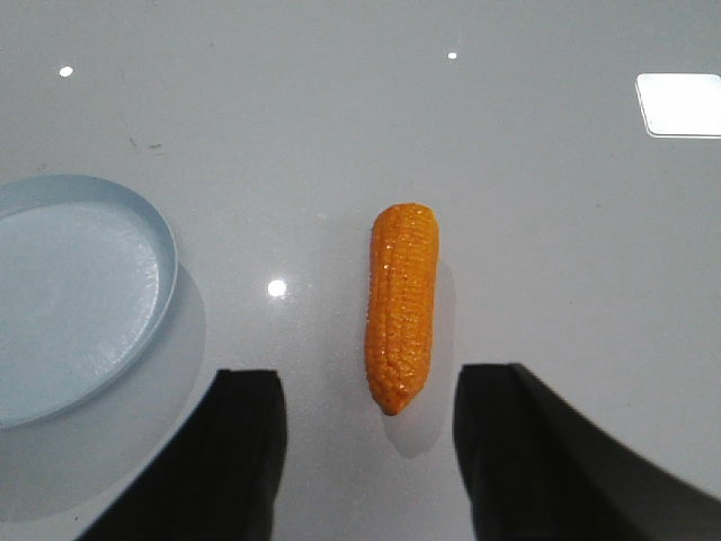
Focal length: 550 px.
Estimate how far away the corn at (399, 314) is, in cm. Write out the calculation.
Physical span ~ 13.4 cm
Edge pixels: (393, 414), (407, 202)
Span in the image = sqrt((407 - 393)**2 + (414 - 202)**2) = 212 px
Distance from the camera = focal length * physical span / span in the image = 550 * 13.4 / 212 = 34.8 cm
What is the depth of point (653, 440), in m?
0.31
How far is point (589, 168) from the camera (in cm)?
42.1
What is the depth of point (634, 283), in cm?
36.5
